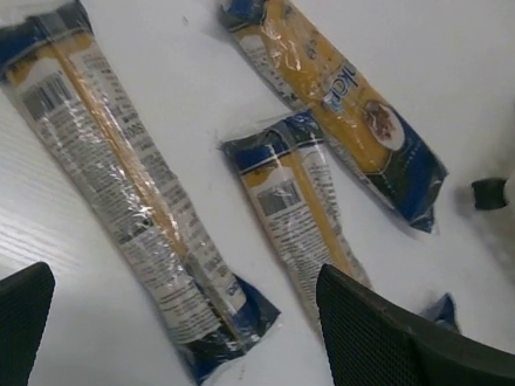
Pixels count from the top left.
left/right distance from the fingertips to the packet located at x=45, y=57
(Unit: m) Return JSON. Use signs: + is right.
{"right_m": -0.094}
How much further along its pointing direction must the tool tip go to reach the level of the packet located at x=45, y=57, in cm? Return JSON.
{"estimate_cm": 18.1}
